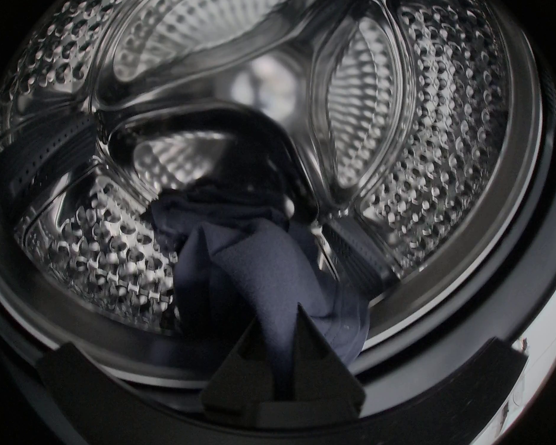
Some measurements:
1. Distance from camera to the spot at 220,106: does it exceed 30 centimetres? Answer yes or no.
no
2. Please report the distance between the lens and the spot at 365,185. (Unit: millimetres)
I'd say 267 millimetres.
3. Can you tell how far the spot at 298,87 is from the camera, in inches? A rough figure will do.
Somewhere near 5 inches.
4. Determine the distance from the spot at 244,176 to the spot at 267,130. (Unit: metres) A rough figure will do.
About 0.09 metres apart.
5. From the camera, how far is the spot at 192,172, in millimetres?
Estimated at 210 millimetres.
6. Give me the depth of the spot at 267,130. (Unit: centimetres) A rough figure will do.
Depth: 17 centimetres.
